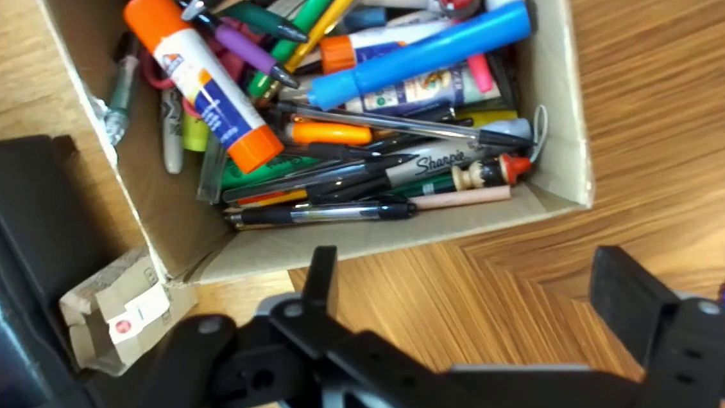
From where this photo was taken, how far away is the purple pen at (246, 45)? 27 cm
Compared with pixel (47, 189), is pixel (310, 282) farther from the camera? (Y/N) N
Which one is closer up, pixel (366, 24) or pixel (654, 313)? Pixel (654, 313)
How distant is the purple pen at (246, 45) from pixel (47, 189)? 19 cm
Now find how far pixel (654, 313) is from pixel (273, 288). 30 cm
